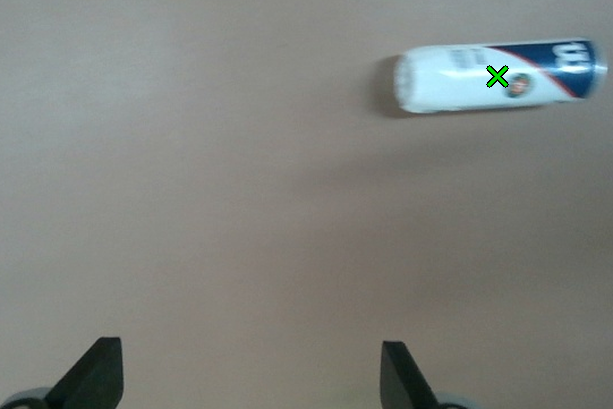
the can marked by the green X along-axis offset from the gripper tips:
330 mm
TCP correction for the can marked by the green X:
248 mm to the right, 168 mm up
